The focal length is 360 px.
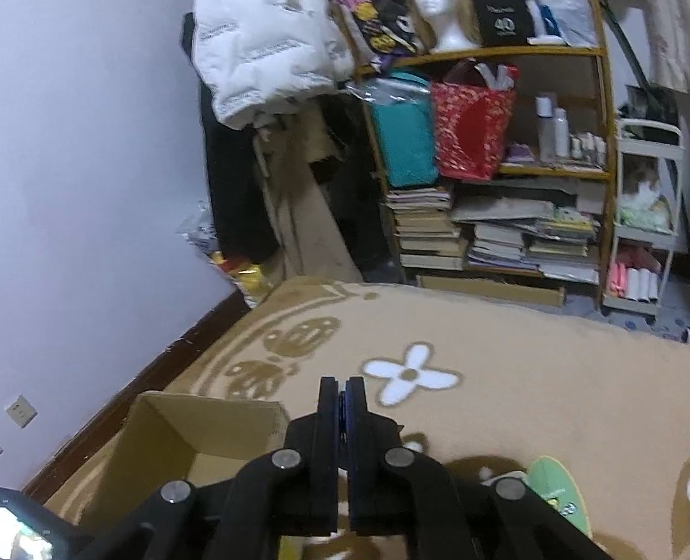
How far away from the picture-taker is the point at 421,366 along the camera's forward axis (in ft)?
1.279

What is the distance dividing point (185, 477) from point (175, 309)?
39.74 inches

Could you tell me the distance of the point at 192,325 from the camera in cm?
126.9

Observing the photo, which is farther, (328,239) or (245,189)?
(328,239)

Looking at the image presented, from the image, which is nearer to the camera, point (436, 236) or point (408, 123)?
point (408, 123)

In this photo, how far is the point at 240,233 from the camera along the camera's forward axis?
1.091m

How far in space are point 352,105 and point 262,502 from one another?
122.3 centimetres

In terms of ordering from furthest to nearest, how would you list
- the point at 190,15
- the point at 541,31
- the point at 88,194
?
the point at 88,194 > the point at 190,15 > the point at 541,31

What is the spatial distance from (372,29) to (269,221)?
672mm

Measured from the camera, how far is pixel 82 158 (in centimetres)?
84.0

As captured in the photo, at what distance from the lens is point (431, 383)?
1.189 feet

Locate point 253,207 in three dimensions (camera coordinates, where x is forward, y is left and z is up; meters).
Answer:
(1.065, 0.282, 0.227)

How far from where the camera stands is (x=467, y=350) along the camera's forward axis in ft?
1.285

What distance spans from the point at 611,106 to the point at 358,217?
867mm

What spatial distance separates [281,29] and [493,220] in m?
0.779

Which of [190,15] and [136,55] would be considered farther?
[136,55]

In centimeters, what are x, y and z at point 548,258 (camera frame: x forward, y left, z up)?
(96.8, -62.7, 7.2)

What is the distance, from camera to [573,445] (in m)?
0.251

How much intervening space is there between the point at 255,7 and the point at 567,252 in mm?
1081

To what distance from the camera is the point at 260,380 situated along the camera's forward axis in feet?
1.444

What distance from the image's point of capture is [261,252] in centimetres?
114.9

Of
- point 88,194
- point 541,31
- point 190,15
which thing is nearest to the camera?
point 541,31

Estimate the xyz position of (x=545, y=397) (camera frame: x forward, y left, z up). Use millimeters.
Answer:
(305, -203, -116)
